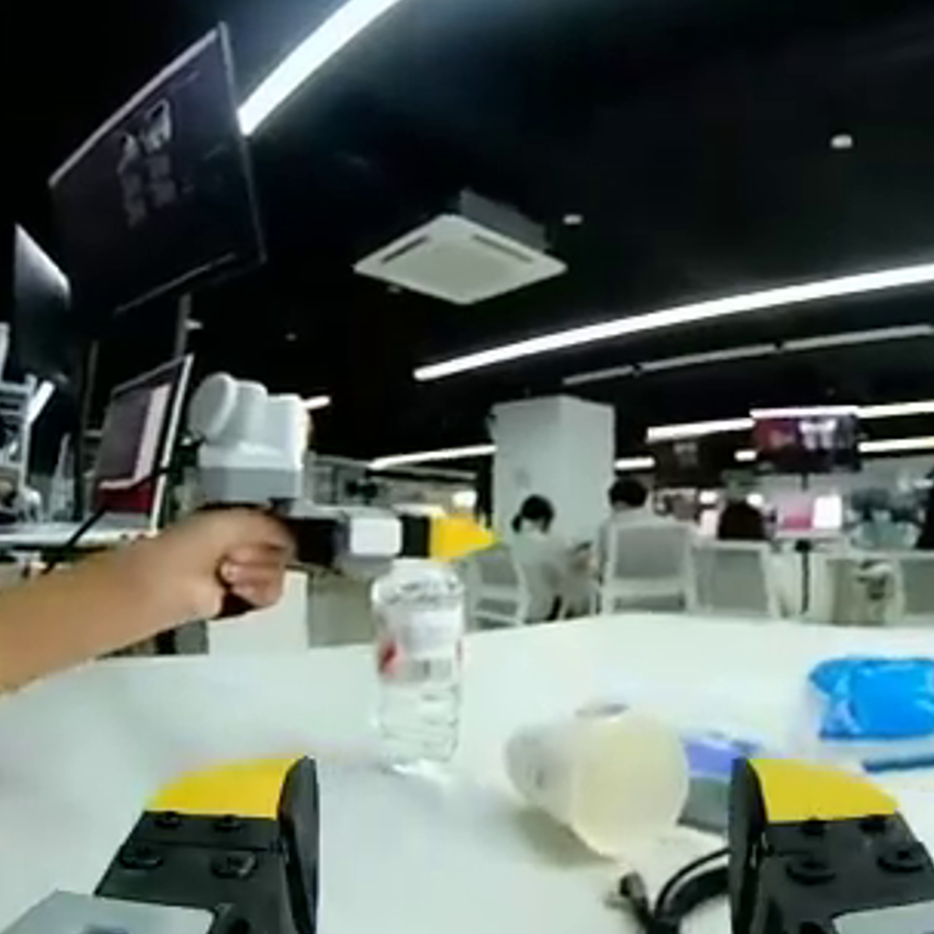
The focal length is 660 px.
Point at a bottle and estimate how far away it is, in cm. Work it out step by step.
Location: (422, 594)
Edge pixels: (376, 665), (462, 665)
Size in the image = 462 − 376 = 86 px
Physical size ≈ 5.6 cm
Depth = focal length × physical size / size in the image = 660 × 5.6 / 86 = 43.0 cm
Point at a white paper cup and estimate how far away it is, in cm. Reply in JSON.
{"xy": [606, 772], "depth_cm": 29.5}
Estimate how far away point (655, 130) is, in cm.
295.6
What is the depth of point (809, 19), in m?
2.039
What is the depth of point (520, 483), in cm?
544.1
